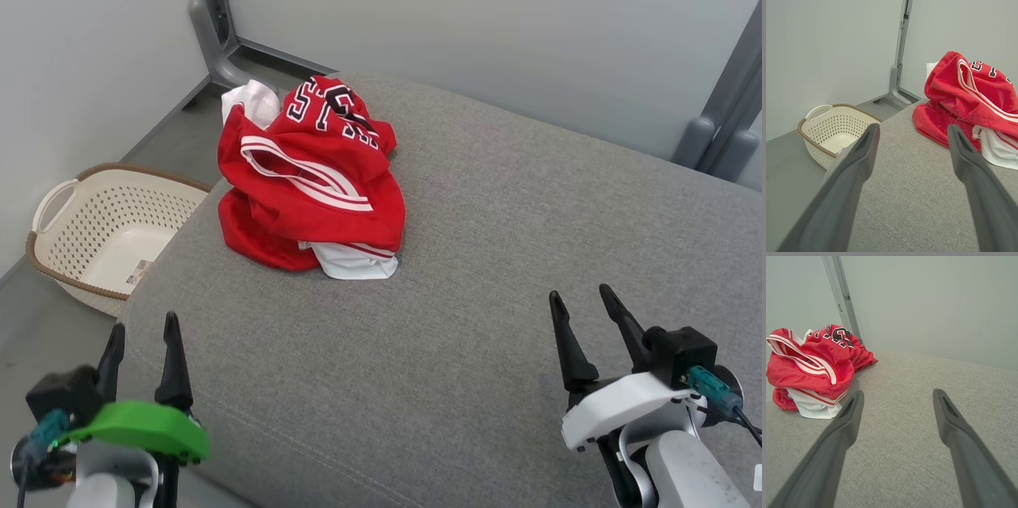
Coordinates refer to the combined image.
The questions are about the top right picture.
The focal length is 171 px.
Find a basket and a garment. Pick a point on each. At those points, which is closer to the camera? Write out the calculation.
Basket: pixel (835, 134), depth ≈ 73.6 cm
Garment: pixel (979, 104), depth ≈ 25.4 cm
Compare the depths: 25.4 < 73.6
Answer: garment
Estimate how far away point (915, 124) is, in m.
0.34
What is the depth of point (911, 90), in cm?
107.0
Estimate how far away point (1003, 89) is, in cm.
31.4
